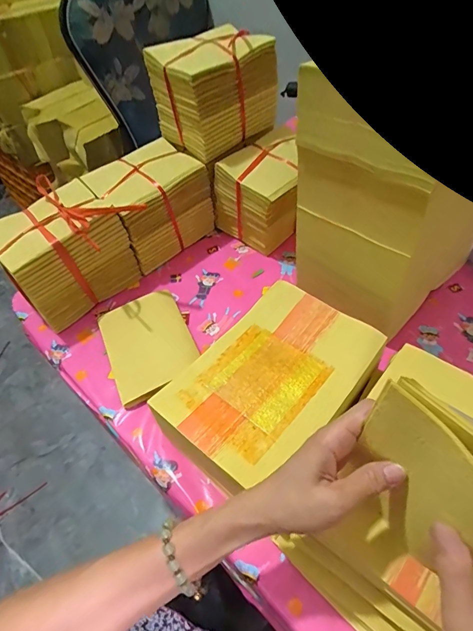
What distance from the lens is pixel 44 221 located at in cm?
52.8

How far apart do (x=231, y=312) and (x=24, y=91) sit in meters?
1.45

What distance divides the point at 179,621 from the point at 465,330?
0.55 meters

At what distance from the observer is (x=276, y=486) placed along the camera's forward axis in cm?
29.2

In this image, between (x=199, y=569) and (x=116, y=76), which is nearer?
(x=199, y=569)

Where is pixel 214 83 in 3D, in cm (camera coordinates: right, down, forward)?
(-3.0, -32.0, 53.6)

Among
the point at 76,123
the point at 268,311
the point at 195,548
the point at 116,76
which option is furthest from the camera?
the point at 76,123

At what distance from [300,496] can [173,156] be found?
0.52 m

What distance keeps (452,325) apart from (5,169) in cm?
218.9

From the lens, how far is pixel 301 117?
0.41 metres

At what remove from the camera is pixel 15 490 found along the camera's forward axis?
3.894 ft

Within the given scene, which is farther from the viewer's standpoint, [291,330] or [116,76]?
[116,76]

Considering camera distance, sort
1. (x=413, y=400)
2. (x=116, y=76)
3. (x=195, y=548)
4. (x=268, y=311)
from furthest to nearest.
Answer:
(x=116, y=76) → (x=268, y=311) → (x=195, y=548) → (x=413, y=400)

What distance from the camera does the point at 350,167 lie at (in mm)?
399

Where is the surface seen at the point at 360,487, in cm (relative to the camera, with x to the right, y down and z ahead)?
(8.9, 12.3, 27.9)

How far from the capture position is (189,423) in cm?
40.3

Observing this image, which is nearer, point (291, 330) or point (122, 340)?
point (291, 330)

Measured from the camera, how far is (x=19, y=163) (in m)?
1.53

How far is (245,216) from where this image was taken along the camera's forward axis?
62.9 cm

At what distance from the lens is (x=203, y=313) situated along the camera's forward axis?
1.945 feet

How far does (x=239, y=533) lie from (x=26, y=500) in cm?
114.8

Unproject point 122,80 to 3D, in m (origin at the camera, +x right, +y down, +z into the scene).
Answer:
(-0.323, -0.663, 1.099)

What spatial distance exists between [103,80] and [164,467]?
3.583 feet
